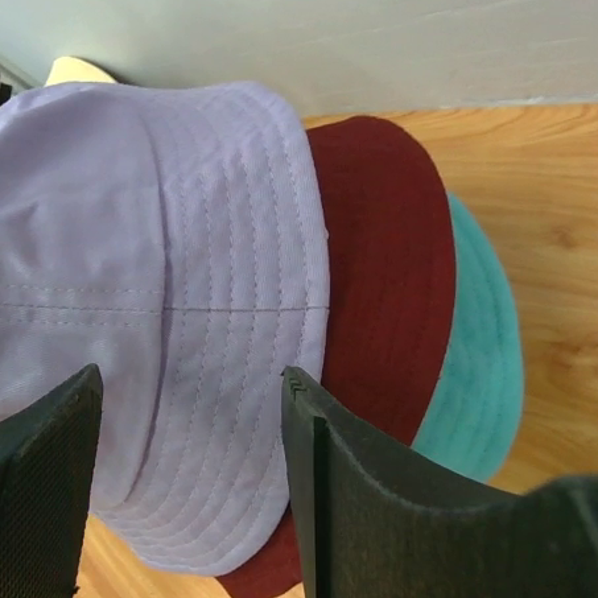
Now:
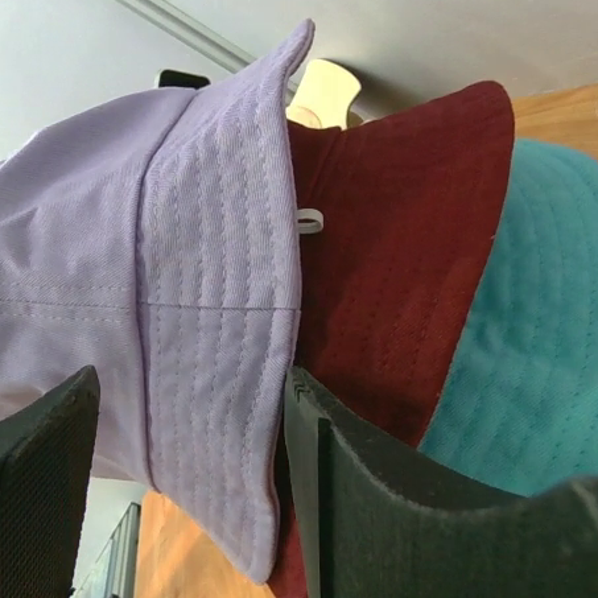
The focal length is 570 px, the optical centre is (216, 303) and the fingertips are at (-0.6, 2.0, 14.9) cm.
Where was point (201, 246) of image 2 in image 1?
[232, 254]
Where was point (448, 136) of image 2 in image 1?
[389, 171]
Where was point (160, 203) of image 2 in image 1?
[189, 215]
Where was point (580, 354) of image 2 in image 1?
[480, 338]
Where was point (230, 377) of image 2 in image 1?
[263, 374]
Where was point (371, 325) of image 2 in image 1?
[376, 325]
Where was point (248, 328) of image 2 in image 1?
[281, 327]
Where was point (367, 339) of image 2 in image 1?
[375, 337]
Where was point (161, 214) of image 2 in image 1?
[192, 224]
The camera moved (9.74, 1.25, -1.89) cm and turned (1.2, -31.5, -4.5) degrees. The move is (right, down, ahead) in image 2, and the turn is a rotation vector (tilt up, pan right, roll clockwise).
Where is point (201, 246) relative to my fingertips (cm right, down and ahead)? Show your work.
In image 1: (232, 254)
Lens distortion: small
Corrected for the turn = (232, 254) rotated by (-1.2, 31.5, 4.5) degrees = (591, 274)
Disparity in x = 591 - 201 = 390 px
Pixels from centre = 591 - 216 = 375 px
Depth = (focal length * move right - pixels from centre * move ahead) / disparity = (570 * 9.74 - 375 * (-1.89)) / 390 = (5551.8 - (-708.75)) / 390 = 6260.55 / 390 = 16.1 cm
Right of the camera = (x - centre x) * depth / focal length = (201 - 216) * 16.1 / 570 = -0.4 cm
Down from the camera = (y - centre y) * depth / focal length = (246 - 303) * 16.1 / 570 = -1.6 cm
Offset = (right, down, depth) - fingertips = (-0.4, -1.6, 16.1) - (-0.6, 2.0, 14.9) = (0.2, -3.6, 1.2) cm
Between the fingers? no
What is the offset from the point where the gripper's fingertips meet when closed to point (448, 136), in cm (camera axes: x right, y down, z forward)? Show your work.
In image 1: (389, 171)
Lens distortion: small
Corrected for the turn = (389, 171) rotated by (-1.2, 31.5, 4.5) degrees = (871, 164)
Disparity in x = 871 - 448 = 423 px
Pixels from centre = 871 - 216 = 655 px
Depth = (focal length * move right - pixels from centre * move ahead) / disparity = (570 * 9.74 - 655 * (-1.89)) / 423 = (5551.8 - (-1237.95)) / 423 = 6789.75 / 423 = 16.1 cm
Right of the camera = (x - centre x) * depth / focal length = (448 - 216) * 16.1 / 570 = 6.6 cm
Down from the camera = (y - centre y) * depth / focal length = (136 - 303) * 16.1 / 570 = -4.7 cm
Offset = (right, down, depth) - fingertips = (6.6, -4.7, 16.1) - (-0.6, 2.0, 14.9) = (7.2, -6.7, 1.2) cm
Between the fingers? no
